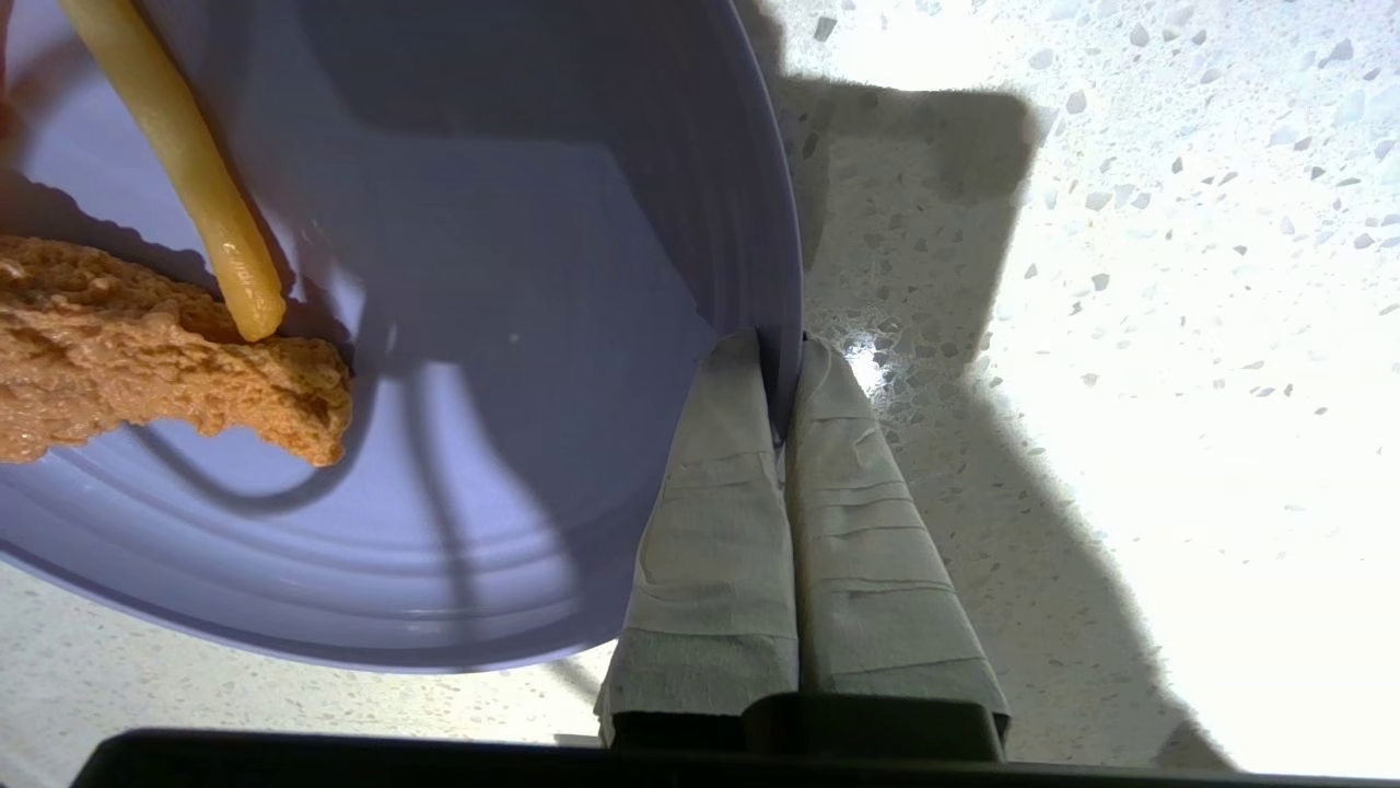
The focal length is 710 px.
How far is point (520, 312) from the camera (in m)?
0.143
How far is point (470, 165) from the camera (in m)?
0.126
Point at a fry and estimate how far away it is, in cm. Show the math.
Location: (185, 165)
Endpoints: (163, 169), (216, 140)
Span in pixels = √((216 − 163)² + (169 − 140)²) = 60 px
Actual span ≈ 1.0 cm
Depth = focal length × actual span ÷ span in pixels = 710 × 1.0 ÷ 60 = 11.8 cm
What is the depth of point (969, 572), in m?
0.181
